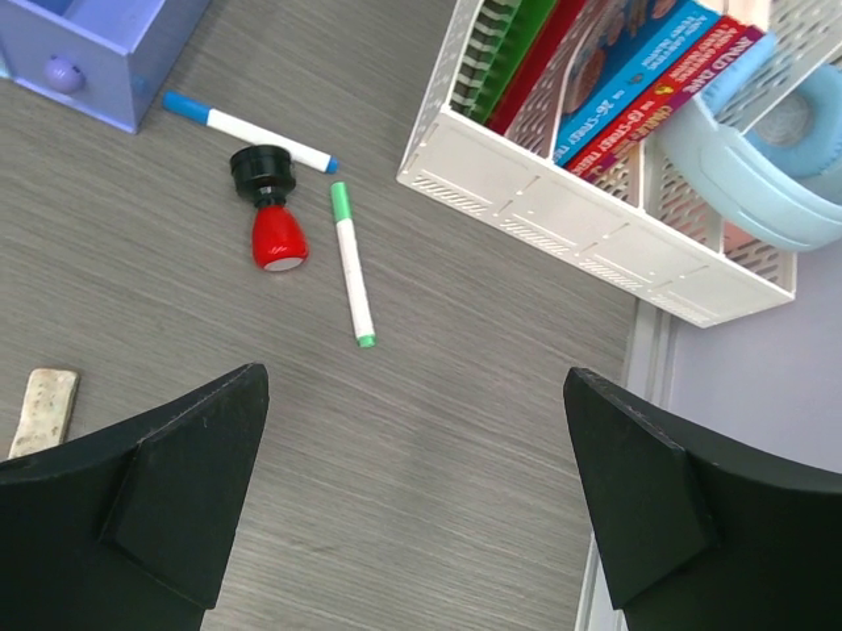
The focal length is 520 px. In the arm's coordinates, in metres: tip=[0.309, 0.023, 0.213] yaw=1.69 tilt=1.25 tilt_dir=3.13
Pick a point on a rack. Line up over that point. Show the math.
Rack: pixel (636, 229)
Going straight down, the gripper lands at: (302, 442)
Offset right in the picture ≈ 0.219 m
Offset up in the picture ≈ 0.156 m
Picture right, in the arm's axes = (cos(yaw), sin(yaw)) = (cos(1.69), sin(1.69)) = (-0.119, 0.993)
Picture up, in the arm's axes = (-sin(yaw), cos(yaw)) = (-0.993, -0.119)
Move = offset right × picture right + offset up × picture up = 0.219 × (-0.119, 0.993) + 0.156 × (-0.993, -0.119) = (-0.181, 0.199) m
Target = tip + move = (0.309, 0.023) + (-0.181, 0.199) = (0.128, 0.222) m
Length of the move = √((-0.181)² + 0.199²) = 0.269 m
Lined up before moving (within 0.02 m)? 0.269 ≥ 0.02, so no
